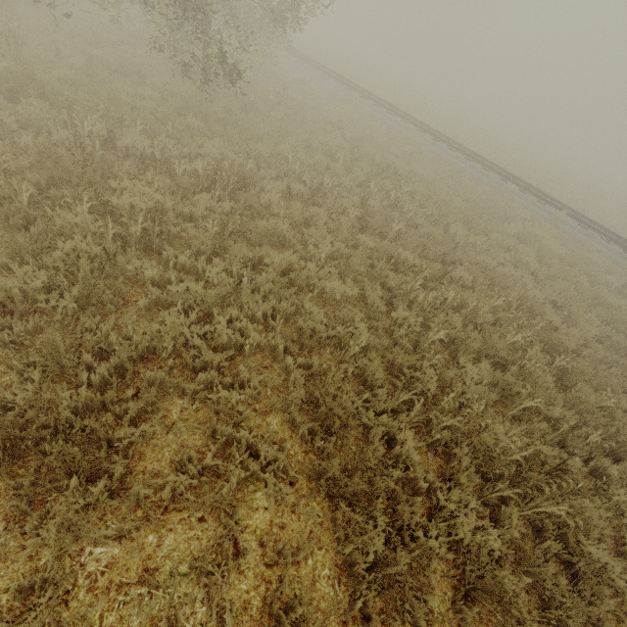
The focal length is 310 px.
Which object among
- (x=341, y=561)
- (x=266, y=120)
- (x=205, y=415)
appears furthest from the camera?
(x=266, y=120)

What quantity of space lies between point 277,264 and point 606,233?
57.6 feet

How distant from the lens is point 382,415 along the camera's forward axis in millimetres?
4145

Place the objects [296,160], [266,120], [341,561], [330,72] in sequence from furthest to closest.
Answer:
[330,72], [266,120], [296,160], [341,561]

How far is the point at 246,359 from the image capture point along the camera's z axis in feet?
14.2

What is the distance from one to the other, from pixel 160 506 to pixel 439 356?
161 inches

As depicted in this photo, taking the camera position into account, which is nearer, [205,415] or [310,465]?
[310,465]

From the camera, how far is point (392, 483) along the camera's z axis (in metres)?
3.75

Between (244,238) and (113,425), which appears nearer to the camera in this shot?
(113,425)

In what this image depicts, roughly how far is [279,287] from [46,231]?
349 centimetres

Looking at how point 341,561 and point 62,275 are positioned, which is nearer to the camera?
point 341,561

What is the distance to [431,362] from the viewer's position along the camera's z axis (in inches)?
187

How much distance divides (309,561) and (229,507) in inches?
37.3

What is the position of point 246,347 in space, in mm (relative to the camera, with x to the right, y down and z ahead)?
(-901, 454, 4211)

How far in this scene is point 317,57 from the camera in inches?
1053

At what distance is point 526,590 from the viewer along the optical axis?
3.63m

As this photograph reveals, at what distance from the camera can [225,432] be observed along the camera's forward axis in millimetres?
3293

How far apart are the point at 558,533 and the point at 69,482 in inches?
219

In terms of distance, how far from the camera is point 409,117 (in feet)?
64.3

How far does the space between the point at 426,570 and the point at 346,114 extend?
60.5 ft
